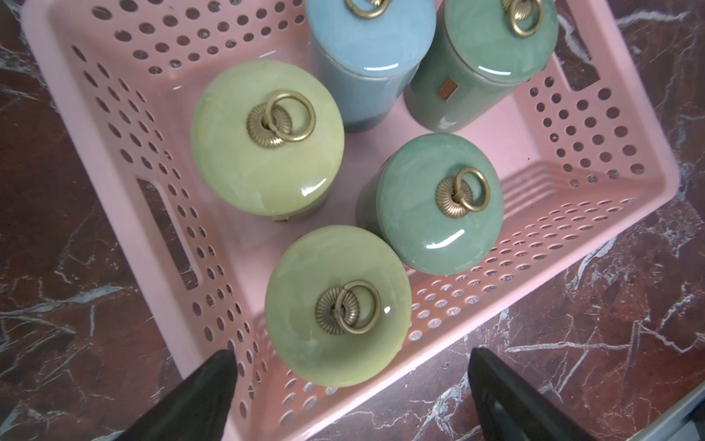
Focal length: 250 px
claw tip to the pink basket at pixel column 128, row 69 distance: 9.0 inches
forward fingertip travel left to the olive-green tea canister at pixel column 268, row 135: 2.5 inches
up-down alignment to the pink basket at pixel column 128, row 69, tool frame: 3.8 inches up
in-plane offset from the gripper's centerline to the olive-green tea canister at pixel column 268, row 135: 1.6 inches left, 2.7 inches up
